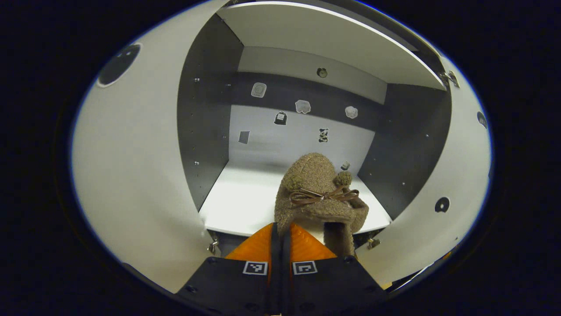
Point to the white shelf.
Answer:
[236,202]

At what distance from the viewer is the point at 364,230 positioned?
0.305 meters

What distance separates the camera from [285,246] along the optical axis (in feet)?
0.289

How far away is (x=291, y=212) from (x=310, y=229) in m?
0.032

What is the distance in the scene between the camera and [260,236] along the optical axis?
105 millimetres

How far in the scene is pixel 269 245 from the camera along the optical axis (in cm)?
9.0

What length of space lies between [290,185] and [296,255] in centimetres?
8.9

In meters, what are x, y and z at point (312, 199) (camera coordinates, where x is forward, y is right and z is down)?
(0.128, 0.031, 0.042)

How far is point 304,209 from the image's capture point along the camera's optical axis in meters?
0.123

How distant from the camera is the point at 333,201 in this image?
12.6 centimetres

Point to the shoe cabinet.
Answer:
[206,131]

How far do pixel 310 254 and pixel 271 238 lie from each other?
0.126ft

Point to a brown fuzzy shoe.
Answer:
(317, 193)

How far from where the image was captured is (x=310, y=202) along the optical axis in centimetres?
12.6

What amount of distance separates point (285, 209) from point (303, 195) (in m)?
0.025

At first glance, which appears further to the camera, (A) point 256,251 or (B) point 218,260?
(A) point 256,251

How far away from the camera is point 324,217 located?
11.3 centimetres

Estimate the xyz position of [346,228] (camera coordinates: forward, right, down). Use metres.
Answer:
(0.118, 0.068, 0.079)
